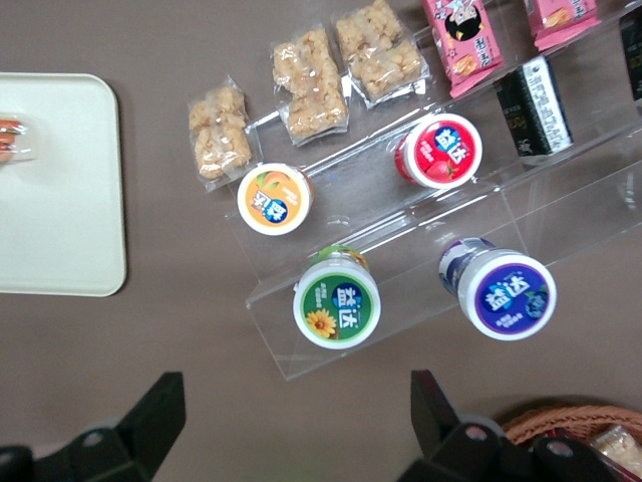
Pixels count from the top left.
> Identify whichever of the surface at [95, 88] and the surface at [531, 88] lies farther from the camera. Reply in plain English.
I think the surface at [95, 88].
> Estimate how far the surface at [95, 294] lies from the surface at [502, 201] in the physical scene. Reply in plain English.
I'd say 0.476 m.
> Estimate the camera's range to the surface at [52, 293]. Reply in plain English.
Estimated at 0.490 m.
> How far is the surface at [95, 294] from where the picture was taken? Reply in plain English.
Close to 0.484 m.
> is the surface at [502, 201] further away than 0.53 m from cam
No.
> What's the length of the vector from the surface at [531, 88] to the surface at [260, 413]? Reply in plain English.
That's roughly 0.472 m.
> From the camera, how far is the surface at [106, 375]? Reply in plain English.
The depth is 0.508 m.
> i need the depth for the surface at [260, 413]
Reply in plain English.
It's about 0.506 m away.
